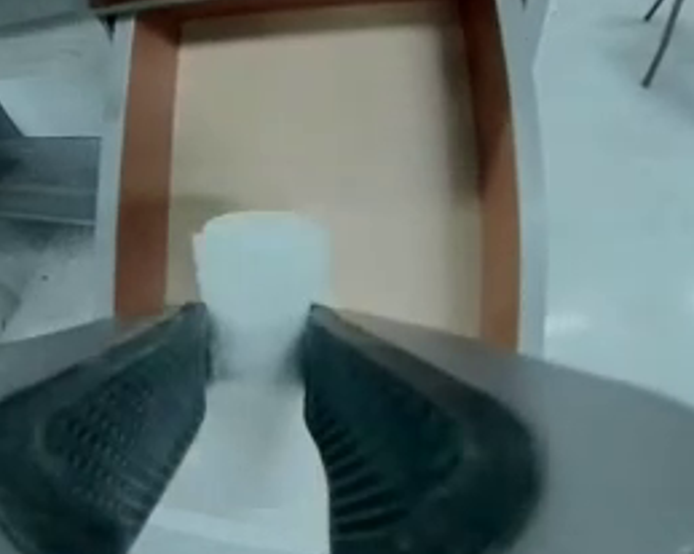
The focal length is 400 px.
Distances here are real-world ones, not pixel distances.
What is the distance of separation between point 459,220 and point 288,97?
111 mm

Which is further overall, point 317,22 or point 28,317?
point 28,317

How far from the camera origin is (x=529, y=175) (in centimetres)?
15.5

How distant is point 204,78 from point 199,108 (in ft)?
0.059

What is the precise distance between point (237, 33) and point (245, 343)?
0.174 m

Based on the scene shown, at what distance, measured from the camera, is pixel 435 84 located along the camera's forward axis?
0.652 feet

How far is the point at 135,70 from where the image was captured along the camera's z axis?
15.4 centimetres

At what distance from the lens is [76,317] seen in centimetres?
74.6

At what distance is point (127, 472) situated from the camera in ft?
0.292

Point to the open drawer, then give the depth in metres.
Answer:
(330, 124), 0.203 metres

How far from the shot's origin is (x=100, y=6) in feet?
0.427

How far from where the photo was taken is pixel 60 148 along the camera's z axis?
55.7 cm

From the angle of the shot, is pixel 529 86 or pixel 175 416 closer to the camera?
pixel 175 416

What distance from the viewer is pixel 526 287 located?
0.166 m

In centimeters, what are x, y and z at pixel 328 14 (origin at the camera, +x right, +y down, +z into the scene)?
(-0.5, -14.2, 19.2)

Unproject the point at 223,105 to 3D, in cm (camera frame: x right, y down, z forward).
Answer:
(-6.7, -9.2, 20.1)

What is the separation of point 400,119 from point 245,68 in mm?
91

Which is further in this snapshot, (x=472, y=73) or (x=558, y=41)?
(x=558, y=41)
